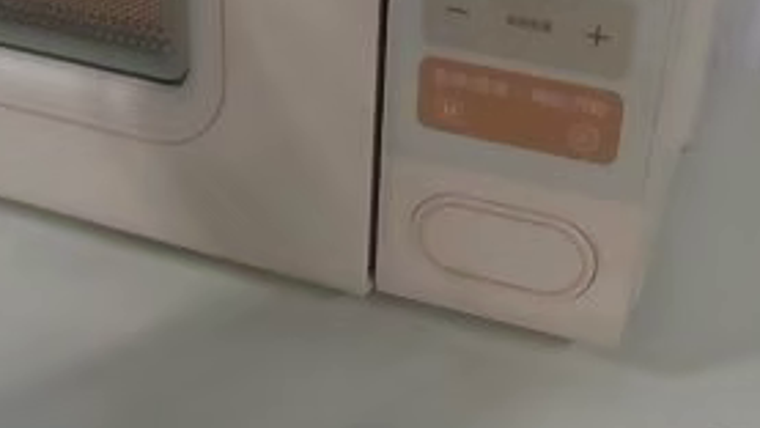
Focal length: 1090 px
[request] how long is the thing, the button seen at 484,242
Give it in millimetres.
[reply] It's 55 millimetres long.
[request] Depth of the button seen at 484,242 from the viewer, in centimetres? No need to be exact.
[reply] 32 centimetres from the camera.
